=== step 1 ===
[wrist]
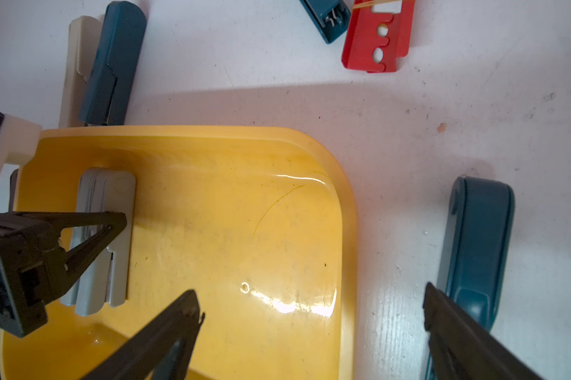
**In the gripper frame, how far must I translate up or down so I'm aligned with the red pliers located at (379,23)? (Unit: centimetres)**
Should be 10.0 centimeters up.

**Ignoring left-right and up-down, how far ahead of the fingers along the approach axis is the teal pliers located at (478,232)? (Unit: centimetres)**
The teal pliers located at (478,232) are 4.4 centimeters ahead.

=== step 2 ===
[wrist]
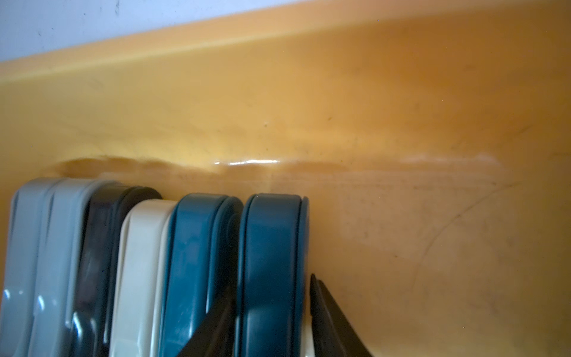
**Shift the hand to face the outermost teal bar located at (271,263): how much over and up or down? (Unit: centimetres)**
You'd go 0.4 centimeters to the left and 2.2 centimeters up.

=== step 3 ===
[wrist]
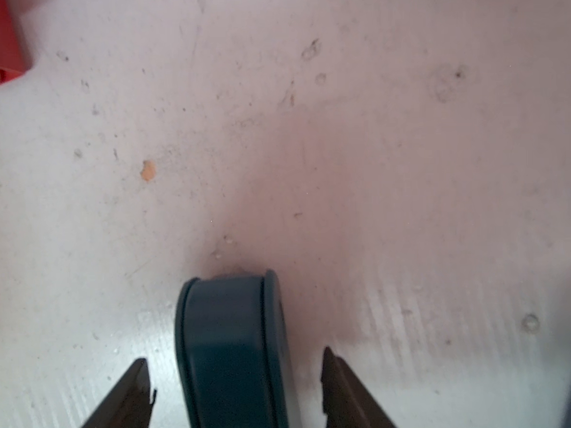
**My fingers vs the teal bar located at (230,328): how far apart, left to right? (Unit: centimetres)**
About 0.4 centimeters to the left, I think.

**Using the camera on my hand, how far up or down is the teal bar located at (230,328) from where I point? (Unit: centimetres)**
About 2.3 centimeters up.

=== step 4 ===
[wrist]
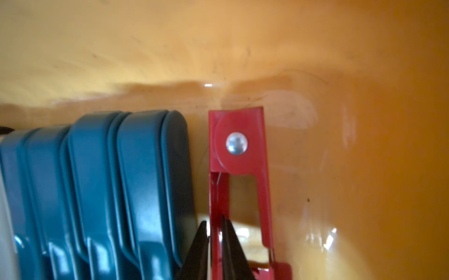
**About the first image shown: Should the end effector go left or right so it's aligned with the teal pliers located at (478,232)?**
Easy: right.

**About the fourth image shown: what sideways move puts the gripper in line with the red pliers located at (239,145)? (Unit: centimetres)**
0.9 centimeters to the right.

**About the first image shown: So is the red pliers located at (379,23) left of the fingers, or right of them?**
That's right.

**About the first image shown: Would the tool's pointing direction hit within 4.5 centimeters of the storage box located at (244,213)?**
no

